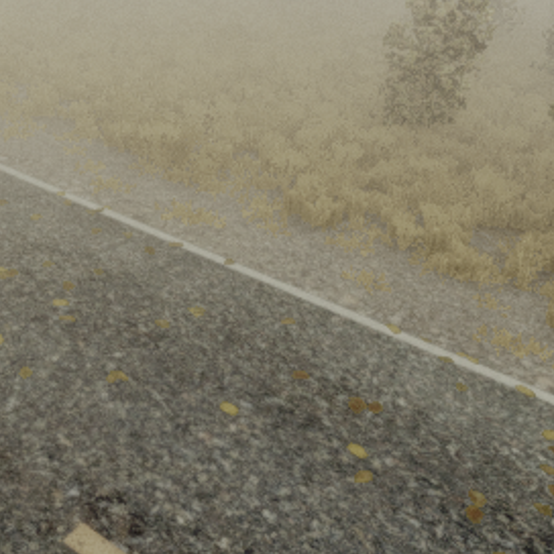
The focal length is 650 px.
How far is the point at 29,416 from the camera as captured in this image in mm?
4866

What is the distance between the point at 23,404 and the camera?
495cm

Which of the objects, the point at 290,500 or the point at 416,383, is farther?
the point at 416,383

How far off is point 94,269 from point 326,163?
400cm

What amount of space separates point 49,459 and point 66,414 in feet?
1.43

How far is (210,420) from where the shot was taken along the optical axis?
5216mm

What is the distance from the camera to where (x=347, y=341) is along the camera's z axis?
21.4ft

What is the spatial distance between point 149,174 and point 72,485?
5830mm

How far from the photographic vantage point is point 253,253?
7.96 m

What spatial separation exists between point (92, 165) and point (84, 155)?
20.1 inches

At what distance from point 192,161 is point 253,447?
207 inches

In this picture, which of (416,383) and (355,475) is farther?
(416,383)

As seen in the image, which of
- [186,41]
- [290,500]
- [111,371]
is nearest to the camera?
[290,500]

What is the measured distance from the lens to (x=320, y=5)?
22056 millimetres

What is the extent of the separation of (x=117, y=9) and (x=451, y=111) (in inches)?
466

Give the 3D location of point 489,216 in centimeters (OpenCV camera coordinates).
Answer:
(297, -92, 985)

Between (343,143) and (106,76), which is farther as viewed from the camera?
(106,76)

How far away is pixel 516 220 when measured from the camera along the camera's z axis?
1011 centimetres

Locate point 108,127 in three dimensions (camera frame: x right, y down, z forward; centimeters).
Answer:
(-269, -240, 991)

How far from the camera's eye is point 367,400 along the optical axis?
229 inches

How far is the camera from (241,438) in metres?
5.12

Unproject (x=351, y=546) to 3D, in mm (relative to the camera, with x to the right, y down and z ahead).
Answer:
(435, 1704, 4545)

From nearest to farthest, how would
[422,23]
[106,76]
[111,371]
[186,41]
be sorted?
[111,371] → [422,23] → [106,76] → [186,41]
